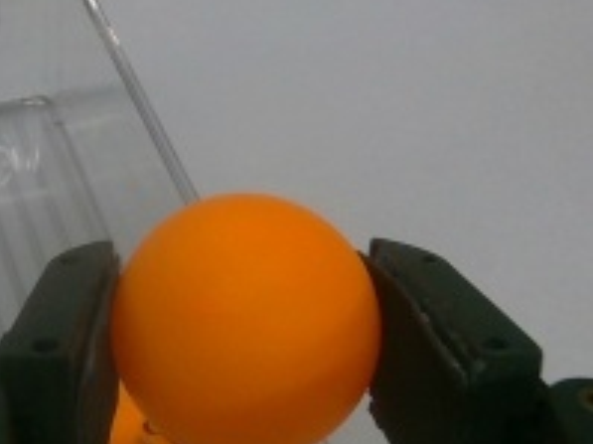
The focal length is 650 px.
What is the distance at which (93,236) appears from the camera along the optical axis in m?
0.22

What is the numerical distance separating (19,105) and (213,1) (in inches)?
4.39

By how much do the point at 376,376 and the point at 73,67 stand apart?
0.703 feet

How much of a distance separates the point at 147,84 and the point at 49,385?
0.22 meters

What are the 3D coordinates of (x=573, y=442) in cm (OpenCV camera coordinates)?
(2.6, 2.1, 6.6)

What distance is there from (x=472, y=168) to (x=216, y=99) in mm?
114

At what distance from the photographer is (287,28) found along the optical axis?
31.2 centimetres

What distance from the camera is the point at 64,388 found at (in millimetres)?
68

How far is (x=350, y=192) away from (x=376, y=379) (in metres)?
0.18

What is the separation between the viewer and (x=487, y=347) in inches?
2.97

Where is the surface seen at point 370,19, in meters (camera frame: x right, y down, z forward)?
(0.034, -0.099, 0.334)

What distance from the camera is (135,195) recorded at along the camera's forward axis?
23.5cm

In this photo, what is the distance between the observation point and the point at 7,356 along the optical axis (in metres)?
0.07

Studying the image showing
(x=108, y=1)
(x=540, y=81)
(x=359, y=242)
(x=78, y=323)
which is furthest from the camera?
(x=540, y=81)

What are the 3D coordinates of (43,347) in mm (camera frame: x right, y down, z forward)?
(-29, 15, 71)

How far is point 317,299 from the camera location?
0.257 feet

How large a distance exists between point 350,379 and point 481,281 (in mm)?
190

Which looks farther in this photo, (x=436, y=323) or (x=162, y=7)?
(x=162, y=7)

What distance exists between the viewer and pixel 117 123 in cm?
25.1

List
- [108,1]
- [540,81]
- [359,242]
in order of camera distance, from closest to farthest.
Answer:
[359,242], [108,1], [540,81]

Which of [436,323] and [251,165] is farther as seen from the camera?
[251,165]

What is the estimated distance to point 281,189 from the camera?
0.26 m

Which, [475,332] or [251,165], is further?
[251,165]
